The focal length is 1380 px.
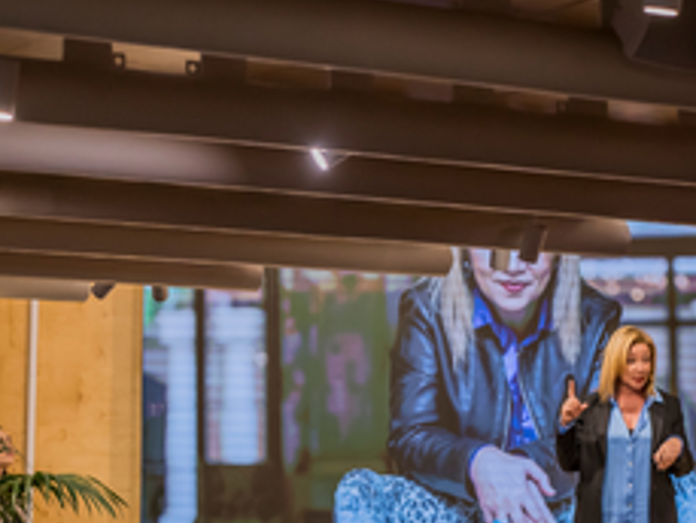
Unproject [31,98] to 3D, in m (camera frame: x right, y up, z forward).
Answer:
(-0.71, 0.36, 3.09)

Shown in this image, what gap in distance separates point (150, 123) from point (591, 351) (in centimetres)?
515

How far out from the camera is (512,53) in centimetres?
283

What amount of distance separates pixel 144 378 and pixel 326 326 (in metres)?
1.11

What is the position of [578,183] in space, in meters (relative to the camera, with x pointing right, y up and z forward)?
(0.69, 0.23, 4.16)

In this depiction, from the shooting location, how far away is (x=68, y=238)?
458 cm

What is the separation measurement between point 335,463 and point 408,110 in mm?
4779

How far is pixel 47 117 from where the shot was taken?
10.2 feet

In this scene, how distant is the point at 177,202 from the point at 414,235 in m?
0.84

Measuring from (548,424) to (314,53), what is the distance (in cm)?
539

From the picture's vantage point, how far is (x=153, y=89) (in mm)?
3170

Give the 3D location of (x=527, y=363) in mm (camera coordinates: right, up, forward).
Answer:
(1027, -585, 7889)

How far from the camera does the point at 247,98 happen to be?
325cm

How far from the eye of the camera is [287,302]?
800 cm

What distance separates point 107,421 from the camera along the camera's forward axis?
26.3 feet

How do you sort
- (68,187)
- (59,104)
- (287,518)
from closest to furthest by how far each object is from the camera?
(59,104) → (68,187) → (287,518)

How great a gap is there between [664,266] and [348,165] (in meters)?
4.54

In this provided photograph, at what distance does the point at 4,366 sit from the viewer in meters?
8.07

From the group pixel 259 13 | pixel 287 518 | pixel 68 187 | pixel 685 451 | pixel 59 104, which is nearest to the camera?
pixel 259 13

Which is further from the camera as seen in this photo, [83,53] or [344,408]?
[344,408]

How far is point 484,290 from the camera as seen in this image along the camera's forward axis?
7949 millimetres

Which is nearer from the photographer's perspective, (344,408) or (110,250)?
(110,250)

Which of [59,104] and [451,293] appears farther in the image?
[451,293]
